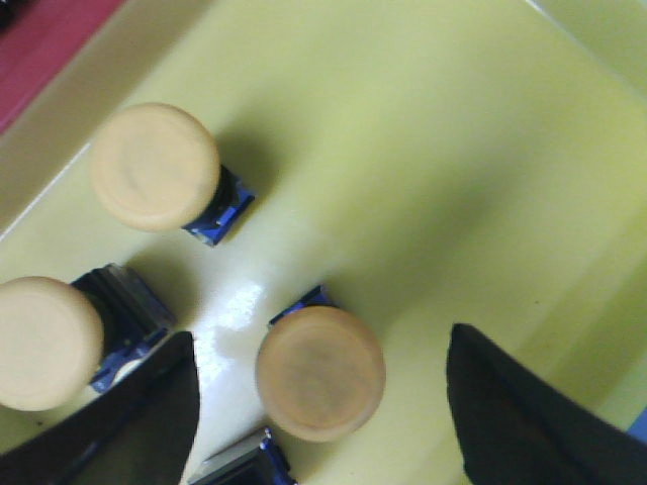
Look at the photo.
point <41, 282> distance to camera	14.6 centimeters
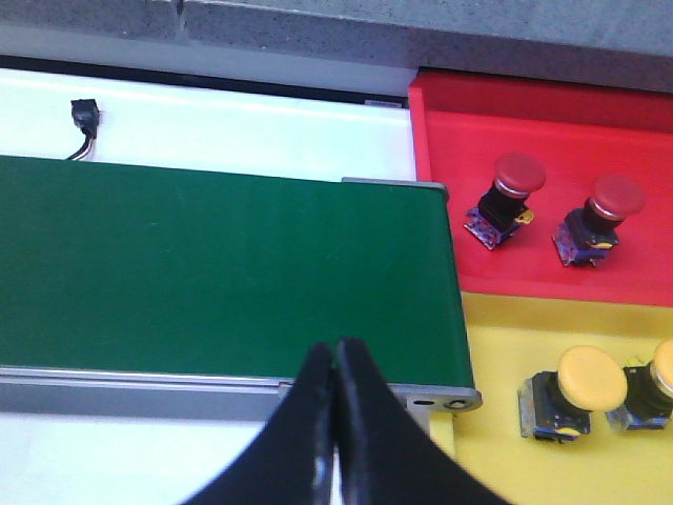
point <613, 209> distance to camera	36.9 centimeters
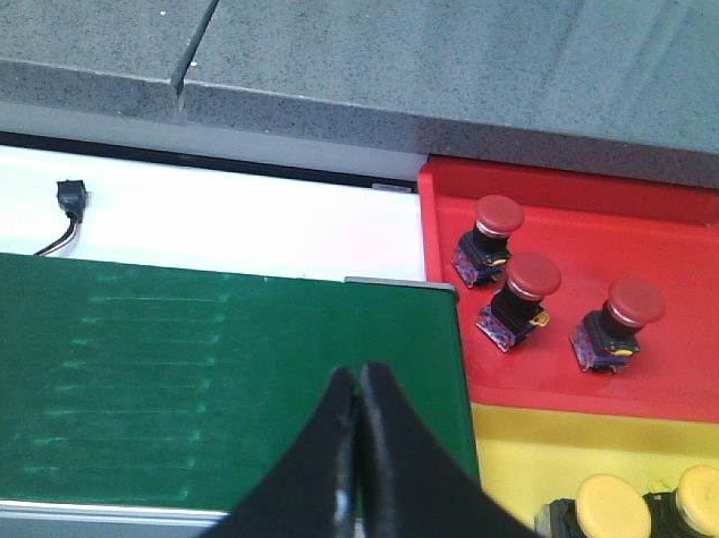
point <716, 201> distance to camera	53.2 centimeters
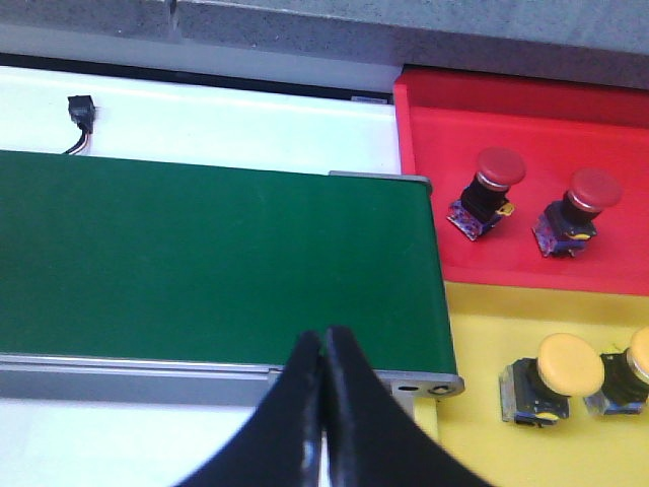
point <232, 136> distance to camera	48.4 centimeters
